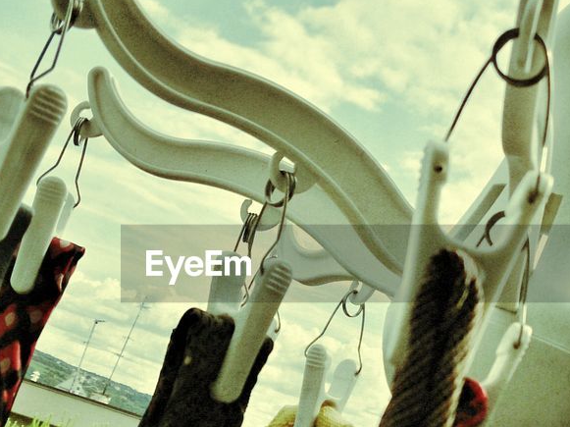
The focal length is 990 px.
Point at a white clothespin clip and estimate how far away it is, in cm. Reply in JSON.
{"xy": [49, 208], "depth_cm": 56.6}
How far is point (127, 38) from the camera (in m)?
0.577
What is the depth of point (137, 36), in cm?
58.0
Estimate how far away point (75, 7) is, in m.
0.569
